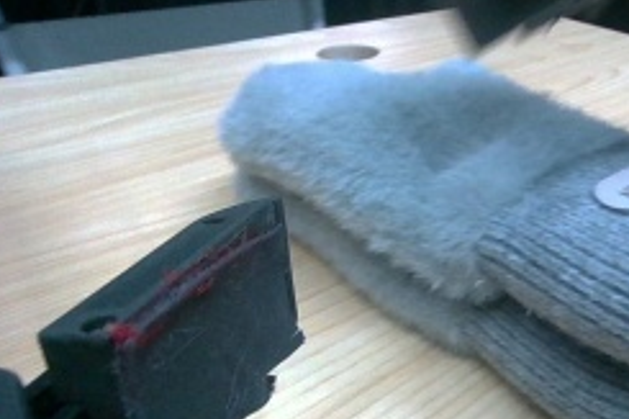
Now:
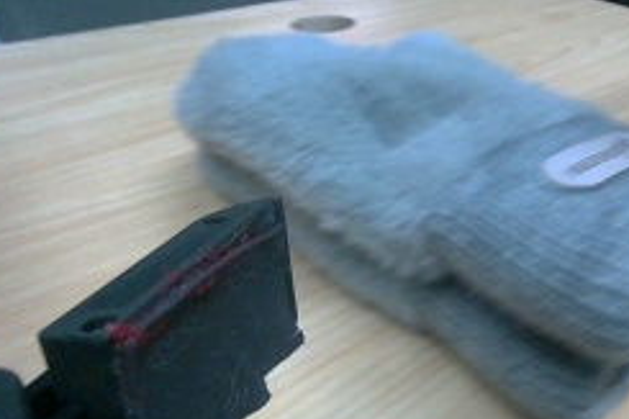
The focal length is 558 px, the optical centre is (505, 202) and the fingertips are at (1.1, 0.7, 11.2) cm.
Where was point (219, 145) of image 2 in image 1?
[265, 168]
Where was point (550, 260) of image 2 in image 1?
[608, 282]
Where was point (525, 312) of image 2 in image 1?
[581, 334]
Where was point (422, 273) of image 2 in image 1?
[471, 295]
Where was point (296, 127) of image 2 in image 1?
[345, 150]
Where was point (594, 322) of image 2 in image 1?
out of view
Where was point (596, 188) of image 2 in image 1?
out of view
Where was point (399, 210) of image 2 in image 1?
[451, 232]
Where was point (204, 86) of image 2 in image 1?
[251, 110]
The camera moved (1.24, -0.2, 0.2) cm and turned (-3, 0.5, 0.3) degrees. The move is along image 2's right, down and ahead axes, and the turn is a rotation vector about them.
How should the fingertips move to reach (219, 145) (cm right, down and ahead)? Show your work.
In image 1: (265, 168)
Lens distortion: small
With the camera's turn undone = (265, 168) rotated by (3, -0.5, -0.3) degrees = (258, 140)
Disparity in x = 258 - 219 = 39 px
Pixels from centre = 258 - 505 = -247 px
Depth = (focal length · move right - pixels from centre · move ahead) / disparity = (558 · 1.24 - (-247) · 0.2) / 39 = (691.92 - (-49.4)) / 39 = 741.32 / 39 = 19.0 cm
Right of the camera = (x - centre x) · depth / focal length = (219 - 505) · 19.0 / 558 = -9.7 cm
Down from the camera = (y - centre y) · depth / focal length = (145 - 202) · 19.0 / 558 = -1.9 cm
From the fingertips = (right, down, depth) - fingertips = (-9.7, -1.9, 19.0) - (1.1, 0.7, 11.2) = (-10.8, -2.6, 7.8) cm
Between the fingers? no
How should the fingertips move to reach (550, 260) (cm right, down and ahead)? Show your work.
In image 1: (608, 282)
Lens distortion: small
With the camera's turn undone = (608, 282) rotated by (3, -0.5, -0.3) degrees = (603, 252)
Disparity in x = 603 - 550 = 53 px
Pixels from centre = 603 - 505 = 98 px
Depth = (focal length · move right - pixels from centre · move ahead) / disparity = (558 · 1.24 - 98 · 0.2) / 53 = (691.92 - 19.6) / 53 = 672.32 / 53 = 12.7 cm
Right of the camera = (x - centre x) · depth / focal length = (550 - 505) · 12.7 / 558 = 1.0 cm
Down from the camera = (y - centre y) · depth / focal length = (260 - 202) · 12.7 / 558 = 1.3 cm
From the fingertips = (right, down, depth) - fingertips = (1.0, 1.3, 12.7) - (1.1, 0.7, 11.2) = (-0.1, 0.6, 1.5) cm
Between the fingers? maybe
